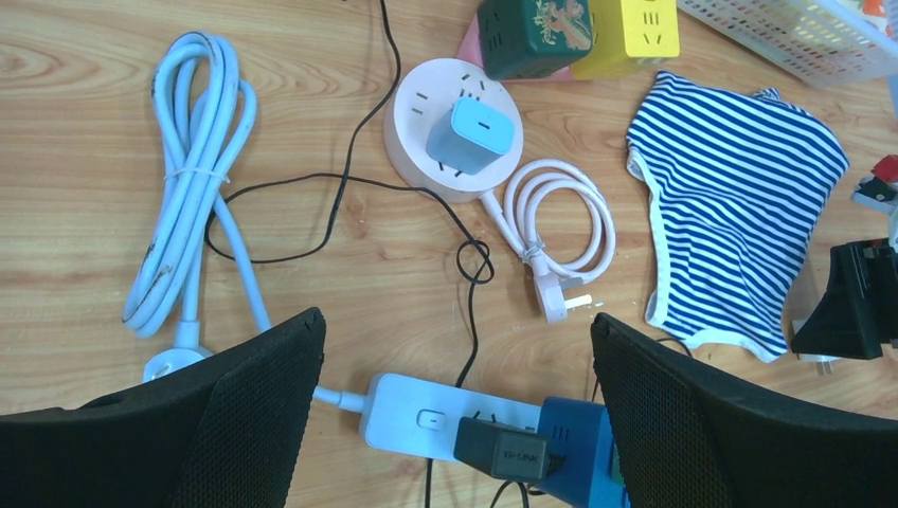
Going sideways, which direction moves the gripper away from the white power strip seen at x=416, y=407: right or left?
right
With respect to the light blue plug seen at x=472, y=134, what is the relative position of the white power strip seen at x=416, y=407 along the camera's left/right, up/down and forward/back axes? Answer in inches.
left 1.3 inches, down 6.5 inches and forward 0.0 inches
